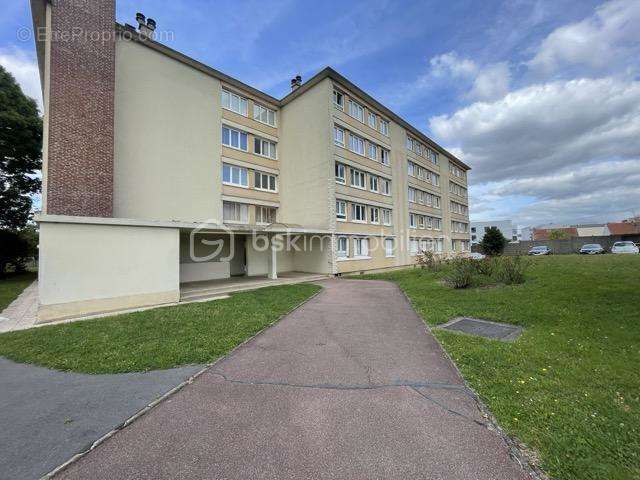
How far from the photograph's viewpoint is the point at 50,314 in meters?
8.63

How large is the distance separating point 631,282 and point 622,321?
561cm

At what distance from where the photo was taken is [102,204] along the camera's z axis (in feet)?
39.3

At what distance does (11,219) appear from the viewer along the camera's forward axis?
2230cm

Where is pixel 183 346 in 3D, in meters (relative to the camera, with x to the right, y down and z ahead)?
(-2.73, 2.13, 5.88)

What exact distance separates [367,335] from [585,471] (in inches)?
175

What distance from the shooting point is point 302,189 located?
20.8 m

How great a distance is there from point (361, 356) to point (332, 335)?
1.45 metres

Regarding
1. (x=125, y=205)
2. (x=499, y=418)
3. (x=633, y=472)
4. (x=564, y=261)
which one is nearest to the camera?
(x=633, y=472)

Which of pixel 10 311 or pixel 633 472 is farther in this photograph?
pixel 10 311

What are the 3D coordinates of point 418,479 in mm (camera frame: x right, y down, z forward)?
(840, 2043, 2510)

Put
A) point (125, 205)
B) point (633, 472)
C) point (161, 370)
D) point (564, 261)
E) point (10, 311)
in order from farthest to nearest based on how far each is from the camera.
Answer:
1. point (564, 261)
2. point (125, 205)
3. point (10, 311)
4. point (161, 370)
5. point (633, 472)

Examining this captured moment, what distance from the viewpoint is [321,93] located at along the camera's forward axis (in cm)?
2030

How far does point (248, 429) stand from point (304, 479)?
966 mm

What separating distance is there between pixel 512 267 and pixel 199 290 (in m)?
13.4

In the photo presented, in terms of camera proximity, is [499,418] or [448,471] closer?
[448,471]

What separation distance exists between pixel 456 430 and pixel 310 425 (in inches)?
62.5

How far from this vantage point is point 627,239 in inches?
1850

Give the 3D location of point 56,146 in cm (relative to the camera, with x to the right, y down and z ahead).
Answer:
(-1001, -355, 1118)

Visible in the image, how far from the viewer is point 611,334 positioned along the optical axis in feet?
19.1

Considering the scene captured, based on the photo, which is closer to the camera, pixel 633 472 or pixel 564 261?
pixel 633 472

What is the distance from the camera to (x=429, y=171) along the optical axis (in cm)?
3381

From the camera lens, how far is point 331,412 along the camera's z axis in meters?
3.56
